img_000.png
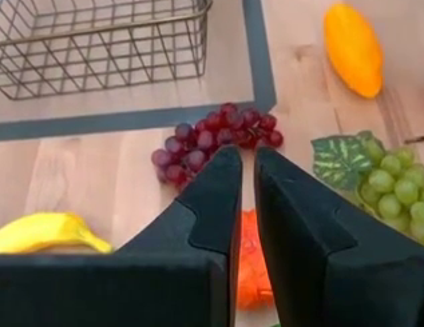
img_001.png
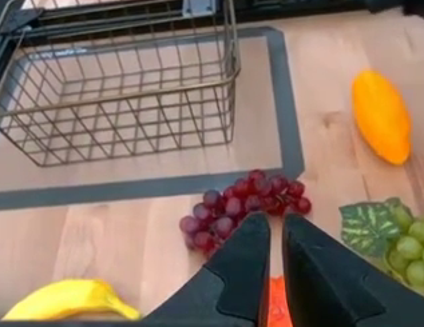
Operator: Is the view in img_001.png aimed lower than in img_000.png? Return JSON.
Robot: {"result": "no"}
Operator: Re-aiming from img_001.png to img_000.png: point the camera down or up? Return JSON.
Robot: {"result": "down"}
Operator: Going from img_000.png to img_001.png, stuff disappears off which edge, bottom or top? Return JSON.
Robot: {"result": "bottom"}
